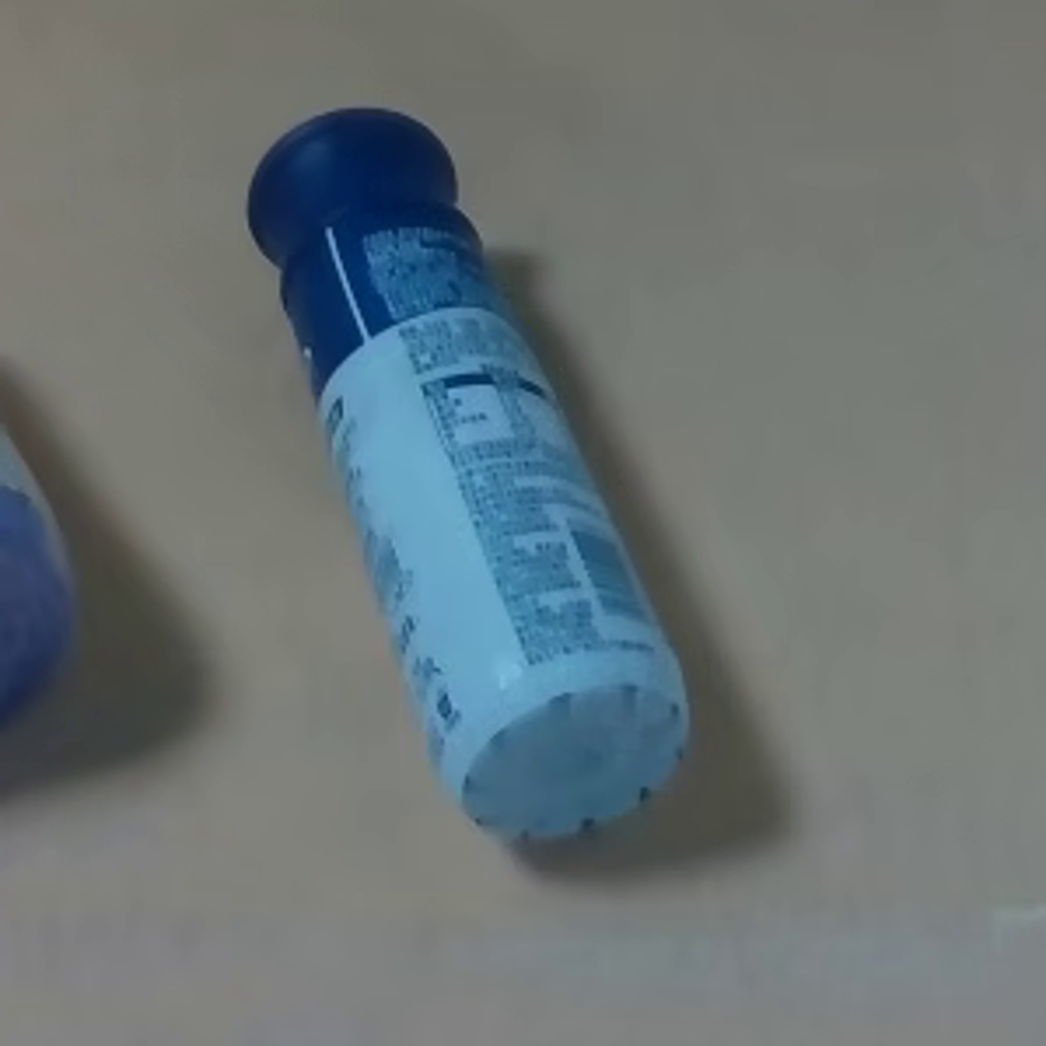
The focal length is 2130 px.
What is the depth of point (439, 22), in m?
0.600
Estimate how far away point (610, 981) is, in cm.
41.0
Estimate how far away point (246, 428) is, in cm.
50.0
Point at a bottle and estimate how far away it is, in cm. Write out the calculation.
Position in the image: (533, 652)
Endpoints: (353, 506), (568, 433)
Apparent size = √((568 - 353)² + (506 - 433)²) = 227 px
True size ≈ 4.6 cm
Distance from the camera = focal length × true size / apparent size = 2130 × 4.6 / 227 = 43.2 cm
